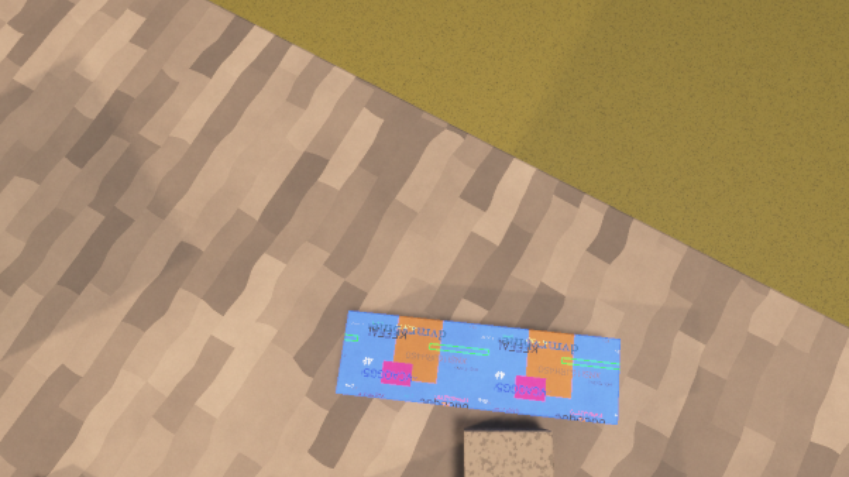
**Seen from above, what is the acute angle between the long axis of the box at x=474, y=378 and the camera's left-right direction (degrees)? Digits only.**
7

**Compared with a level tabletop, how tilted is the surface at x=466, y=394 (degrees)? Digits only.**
0

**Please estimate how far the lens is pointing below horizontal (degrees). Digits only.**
73

